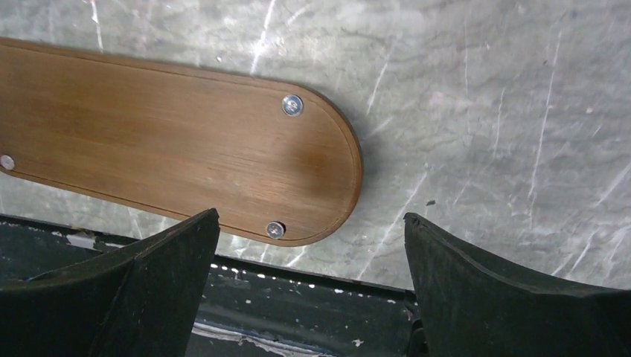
* **nearer of the spot at pixel 67,203 and the spot at pixel 437,275:** spot at pixel 437,275
* **range to the spot at pixel 562,157 (meters):** 0.177
* **depth to the spot at pixel 613,67 (meters):** 0.160
* **distant one of the spot at pixel 298,291, the spot at pixel 254,181:** spot at pixel 298,291
